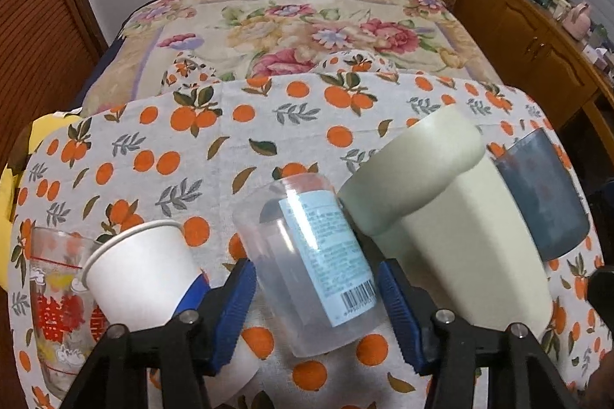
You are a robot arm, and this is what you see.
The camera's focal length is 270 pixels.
Can you tell me whether the orange-print cloth located at (185, 155) or the pale blue label is closer to the camera? Format: JSON

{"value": "pale blue label"}

What is the maximum extent of the pale blue label, in inches? Format: JSON

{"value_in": 2.4}

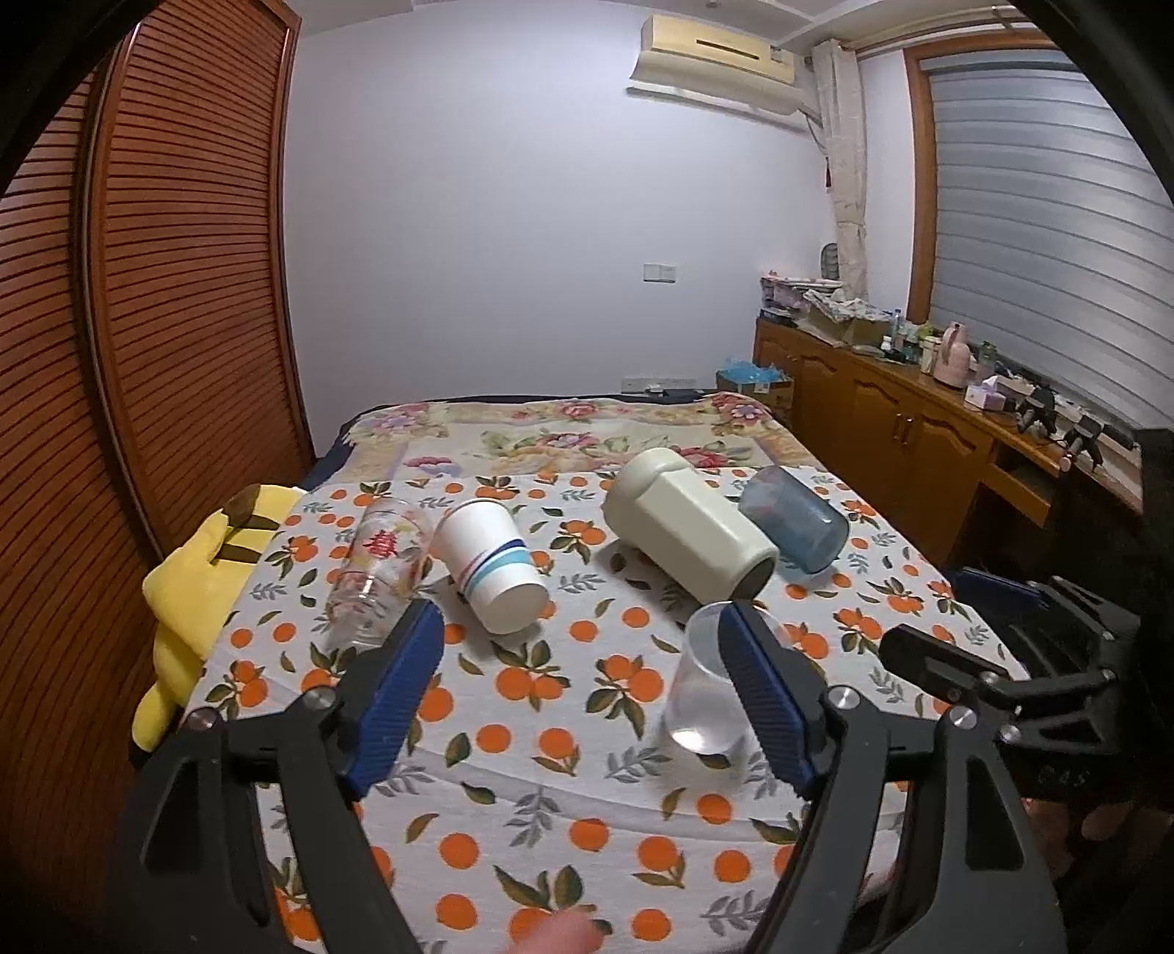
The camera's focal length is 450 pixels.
Can you tell me whether the cloth located at (438, 439) or the white paper cup located at (478, 541) is closer to the camera? Format: JSON

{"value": "white paper cup"}

What is the maximum extent of the white paper cup located at (478, 541), in inches? Format: JSON

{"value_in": 4.0}

